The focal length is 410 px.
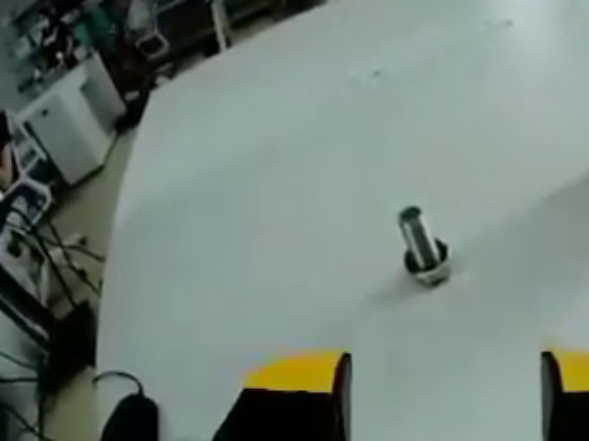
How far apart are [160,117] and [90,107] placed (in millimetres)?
2977

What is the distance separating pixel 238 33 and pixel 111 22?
1.412m

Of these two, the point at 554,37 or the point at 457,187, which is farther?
the point at 554,37

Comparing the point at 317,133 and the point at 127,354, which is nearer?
the point at 127,354

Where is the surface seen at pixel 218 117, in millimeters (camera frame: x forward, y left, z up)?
(727, 145, 178)

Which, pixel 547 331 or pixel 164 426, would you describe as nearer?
pixel 547 331

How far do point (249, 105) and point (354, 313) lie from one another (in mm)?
484

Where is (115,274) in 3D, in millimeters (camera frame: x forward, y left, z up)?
(520, 249, -76)

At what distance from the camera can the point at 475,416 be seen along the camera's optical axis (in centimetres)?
21.8

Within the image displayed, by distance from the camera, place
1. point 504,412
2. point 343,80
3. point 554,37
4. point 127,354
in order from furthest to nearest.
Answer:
1. point 343,80
2. point 554,37
3. point 127,354
4. point 504,412

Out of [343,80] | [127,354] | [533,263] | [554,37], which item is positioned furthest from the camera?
[343,80]

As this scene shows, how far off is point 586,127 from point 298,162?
33.3cm

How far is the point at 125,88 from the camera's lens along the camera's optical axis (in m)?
3.858

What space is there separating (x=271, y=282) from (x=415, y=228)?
0.525 ft

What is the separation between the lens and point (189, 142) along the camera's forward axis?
70.0 cm

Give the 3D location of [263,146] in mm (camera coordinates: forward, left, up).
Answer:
(569, 45, 100)

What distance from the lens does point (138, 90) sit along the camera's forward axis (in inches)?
154.73

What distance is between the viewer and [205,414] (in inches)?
12.40

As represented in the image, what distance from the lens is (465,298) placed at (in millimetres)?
277

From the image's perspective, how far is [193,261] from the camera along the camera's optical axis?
0.458 m

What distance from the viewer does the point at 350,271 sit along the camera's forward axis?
0.347m

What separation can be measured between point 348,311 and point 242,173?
11.12 inches

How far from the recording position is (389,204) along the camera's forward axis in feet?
1.250
